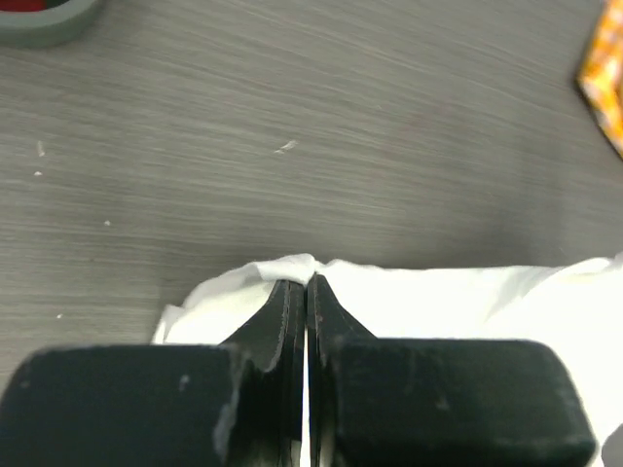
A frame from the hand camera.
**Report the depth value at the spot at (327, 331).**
Maybe 8.8 cm.

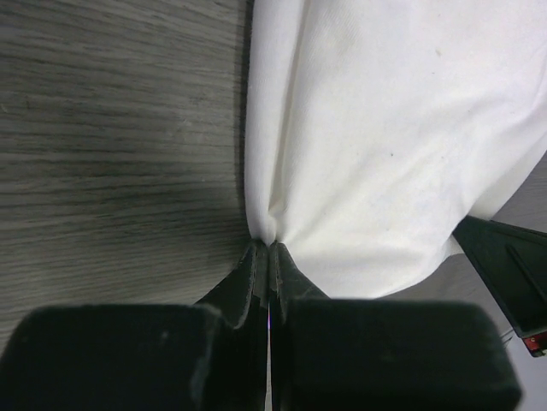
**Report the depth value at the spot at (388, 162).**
Maybe 15.8 cm.

